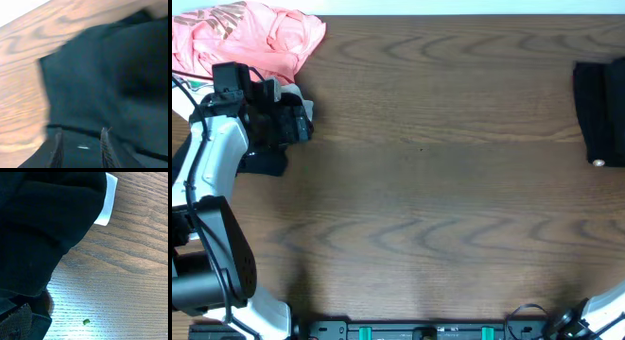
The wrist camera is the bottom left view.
Right now, the dark garment at (17,232) is 8.6 cm from the gripper tips.
